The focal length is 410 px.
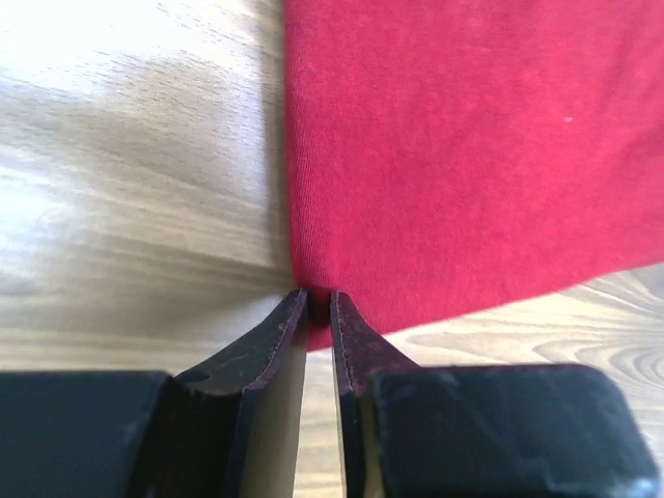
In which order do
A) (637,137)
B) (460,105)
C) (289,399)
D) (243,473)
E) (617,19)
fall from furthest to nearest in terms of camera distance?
(637,137), (617,19), (460,105), (289,399), (243,473)

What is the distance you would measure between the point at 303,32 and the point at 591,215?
17.1cm

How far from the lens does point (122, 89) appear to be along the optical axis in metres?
0.11

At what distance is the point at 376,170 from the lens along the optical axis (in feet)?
0.48

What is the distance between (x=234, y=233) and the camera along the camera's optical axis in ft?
0.47

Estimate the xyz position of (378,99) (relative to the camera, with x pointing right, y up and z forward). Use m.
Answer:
(0.015, 0.054, 0.140)

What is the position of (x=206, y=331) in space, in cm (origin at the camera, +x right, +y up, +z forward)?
(-4.7, -2.8, 15.0)

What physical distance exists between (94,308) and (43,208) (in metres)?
0.04

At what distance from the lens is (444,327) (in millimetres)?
203

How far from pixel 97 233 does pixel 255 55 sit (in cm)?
7.4

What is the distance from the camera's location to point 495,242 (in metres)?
0.19

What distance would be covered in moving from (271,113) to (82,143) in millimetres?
57

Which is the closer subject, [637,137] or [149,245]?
[149,245]

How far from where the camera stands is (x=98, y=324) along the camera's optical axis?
0.436 feet

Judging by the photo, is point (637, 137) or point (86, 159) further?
point (637, 137)

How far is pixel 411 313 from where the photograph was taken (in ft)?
0.58

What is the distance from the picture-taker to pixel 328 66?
131 mm

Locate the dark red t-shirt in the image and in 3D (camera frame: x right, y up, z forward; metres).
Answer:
(467,166), at (0.054, 0.036, 0.164)
